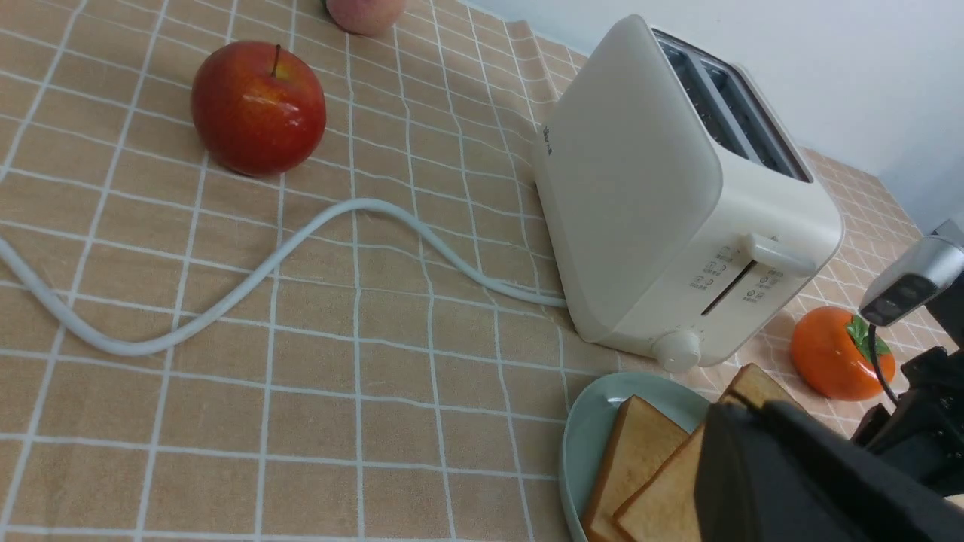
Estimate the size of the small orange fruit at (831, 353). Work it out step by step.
Physical span ≈ 8.0 cm
Edge pixels: (821, 306), (842, 400)
Apparent span = √((842 − 821)² + (400 − 306)²) = 96 px
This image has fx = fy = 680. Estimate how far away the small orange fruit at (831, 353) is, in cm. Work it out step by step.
Depth = focal length × physical span / apparent span = 680 × 8.0 / 96 = 56.7 cm
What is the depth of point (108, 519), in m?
0.271
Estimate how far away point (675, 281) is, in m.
0.423
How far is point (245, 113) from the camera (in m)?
0.389
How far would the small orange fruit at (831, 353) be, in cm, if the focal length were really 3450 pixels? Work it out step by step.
Depth = focal length × physical span / apparent span = 3450 × 8.0 / 96 = 287.5 cm
